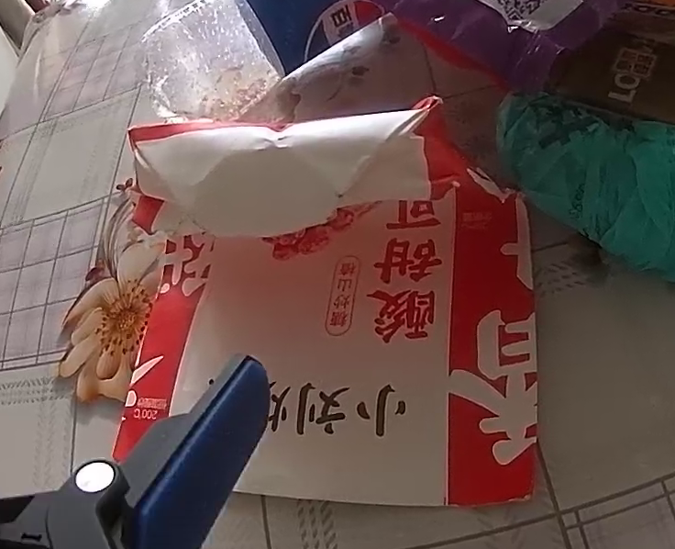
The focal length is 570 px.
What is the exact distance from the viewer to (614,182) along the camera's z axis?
0.562 feet

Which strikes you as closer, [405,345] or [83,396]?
[405,345]

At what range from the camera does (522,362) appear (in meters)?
0.183

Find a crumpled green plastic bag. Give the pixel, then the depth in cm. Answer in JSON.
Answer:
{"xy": [640, 189], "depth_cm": 16.3}

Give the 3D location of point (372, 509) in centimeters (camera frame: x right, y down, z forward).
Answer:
(0.8, 7.6, 17.4)

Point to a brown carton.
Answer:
(640, 70)

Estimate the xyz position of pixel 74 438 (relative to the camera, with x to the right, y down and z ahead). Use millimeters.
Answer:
(-121, 73, 225)

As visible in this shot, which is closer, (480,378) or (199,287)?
(480,378)

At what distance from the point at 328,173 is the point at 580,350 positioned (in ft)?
0.338

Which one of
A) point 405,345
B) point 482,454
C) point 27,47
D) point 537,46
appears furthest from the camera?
point 27,47

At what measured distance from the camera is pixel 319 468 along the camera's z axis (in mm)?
187

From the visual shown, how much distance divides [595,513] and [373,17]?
28.1 centimetres

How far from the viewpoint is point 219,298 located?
0.238 meters

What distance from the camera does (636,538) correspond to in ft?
0.459

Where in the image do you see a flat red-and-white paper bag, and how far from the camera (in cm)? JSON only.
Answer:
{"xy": [347, 345], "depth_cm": 20.8}

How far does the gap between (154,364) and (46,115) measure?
25.4cm

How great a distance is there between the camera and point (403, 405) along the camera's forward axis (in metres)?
0.189

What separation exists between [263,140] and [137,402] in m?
0.126

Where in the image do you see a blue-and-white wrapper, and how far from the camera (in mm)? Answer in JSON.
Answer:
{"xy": [310, 24], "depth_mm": 295}

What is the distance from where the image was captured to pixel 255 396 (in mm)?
112

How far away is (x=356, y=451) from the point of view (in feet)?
0.611
